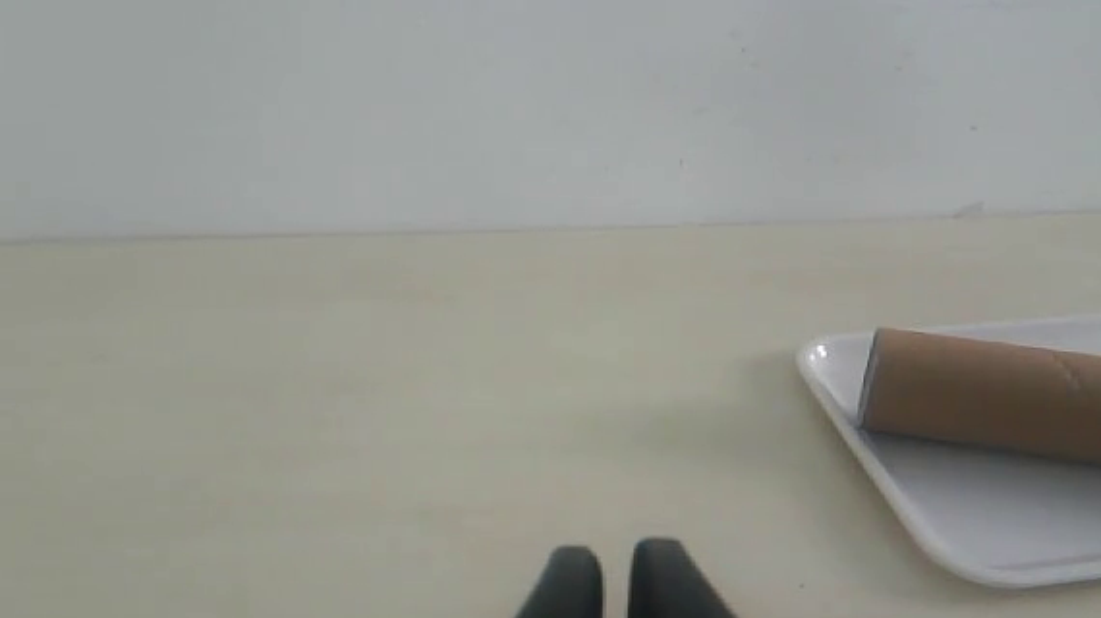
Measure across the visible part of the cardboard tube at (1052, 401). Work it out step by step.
True size ≈ 4.7 cm
Endpoints: (1045, 457), (1059, 351)
Size in the image = √((1059 − 1045)² + (457 − 351)²) = 107 px
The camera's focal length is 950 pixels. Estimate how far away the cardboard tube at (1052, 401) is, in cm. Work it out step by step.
Distance from the camera = focal length × true size ÷ size in the image = 950 × 4.7 ÷ 107 = 41.7 cm
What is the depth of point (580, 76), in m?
0.625
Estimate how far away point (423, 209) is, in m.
0.662
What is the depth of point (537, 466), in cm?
43.8
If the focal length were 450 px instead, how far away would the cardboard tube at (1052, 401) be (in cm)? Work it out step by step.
Distance from the camera = focal length × true size ÷ size in the image = 450 × 4.7 ÷ 107 = 19.8 cm
